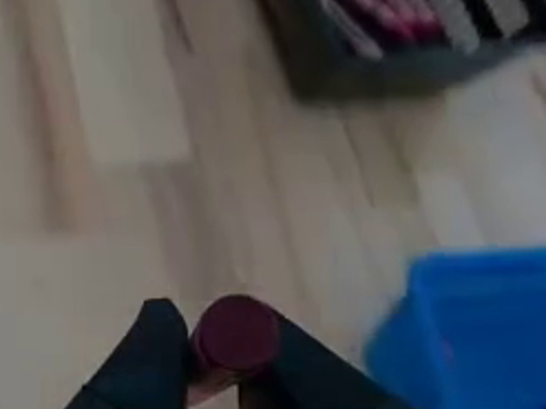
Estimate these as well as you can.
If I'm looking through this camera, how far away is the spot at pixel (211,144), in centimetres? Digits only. 29.4
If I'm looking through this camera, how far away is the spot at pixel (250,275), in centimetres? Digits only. 27.7
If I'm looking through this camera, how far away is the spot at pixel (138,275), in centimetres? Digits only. 25.9
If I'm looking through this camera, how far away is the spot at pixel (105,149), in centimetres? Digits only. 27.5
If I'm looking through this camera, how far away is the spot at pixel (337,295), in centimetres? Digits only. 28.7
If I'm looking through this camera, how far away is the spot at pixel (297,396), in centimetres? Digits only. 7.7
